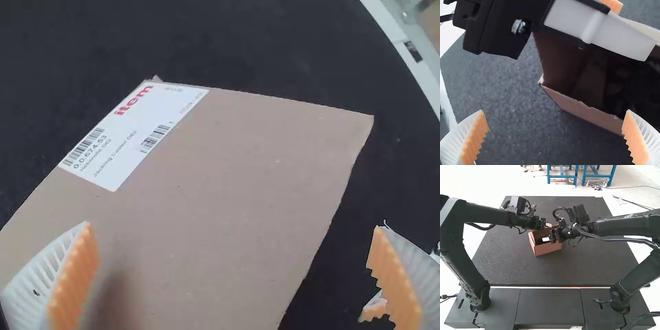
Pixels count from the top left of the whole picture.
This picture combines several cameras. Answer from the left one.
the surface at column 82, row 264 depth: 112 millimeters
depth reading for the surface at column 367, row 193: 391 millimeters
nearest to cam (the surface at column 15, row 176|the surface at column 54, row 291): The surface at column 54, row 291
